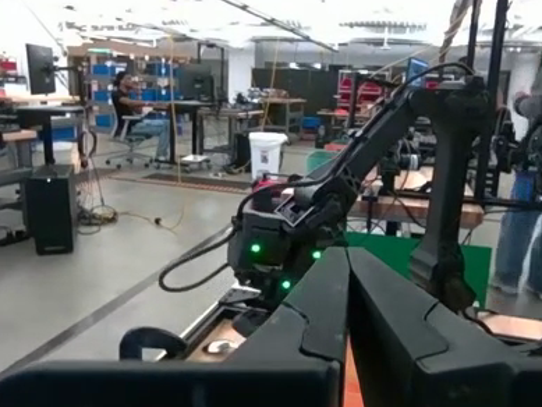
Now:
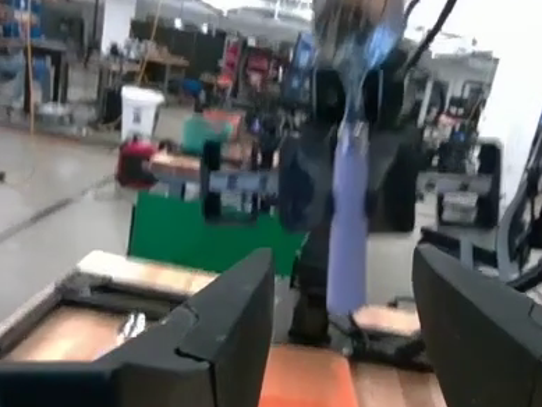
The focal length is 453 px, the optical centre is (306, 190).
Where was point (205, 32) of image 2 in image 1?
[319, 69]
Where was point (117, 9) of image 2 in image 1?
[239, 61]
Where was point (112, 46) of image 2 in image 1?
[237, 96]
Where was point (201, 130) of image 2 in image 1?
[323, 162]
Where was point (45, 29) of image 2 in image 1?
[182, 90]
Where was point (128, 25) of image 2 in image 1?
[250, 75]
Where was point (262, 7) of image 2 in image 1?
[371, 37]
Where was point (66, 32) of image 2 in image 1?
[199, 90]
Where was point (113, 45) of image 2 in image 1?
[238, 94]
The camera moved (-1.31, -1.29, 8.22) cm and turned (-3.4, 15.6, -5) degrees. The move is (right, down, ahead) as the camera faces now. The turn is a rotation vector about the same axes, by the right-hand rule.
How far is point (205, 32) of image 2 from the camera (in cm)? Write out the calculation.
Same point in image 1: (319, 69)
Lens distortion: small
With the camera's turn undone = (319, 69) rotated by (3.4, -15.6, 5) degrees = (205, 32)
Shift in x = 205 - 205 = 0 px, too small to triangulate
Depth ≈ 492.3 cm
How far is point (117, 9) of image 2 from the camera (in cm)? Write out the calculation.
Same point in image 1: (239, 61)
Lens distortion: small
With the camera's turn undone = (239, 61) rotated by (3.4, -15.6, 5) degrees = (116, 8)
Shift in x = 116 - 117 = -1 px, too small to triangulate
Depth ≈ 492.2 cm
